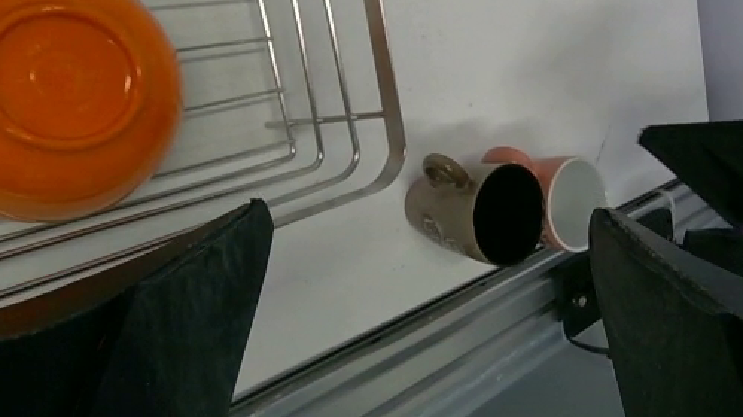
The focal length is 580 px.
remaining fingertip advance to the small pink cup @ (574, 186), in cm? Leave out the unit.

17.5

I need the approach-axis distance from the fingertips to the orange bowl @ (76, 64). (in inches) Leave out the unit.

3.3

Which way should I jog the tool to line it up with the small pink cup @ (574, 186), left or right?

right

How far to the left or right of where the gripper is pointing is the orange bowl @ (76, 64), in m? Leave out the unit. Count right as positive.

-0.140

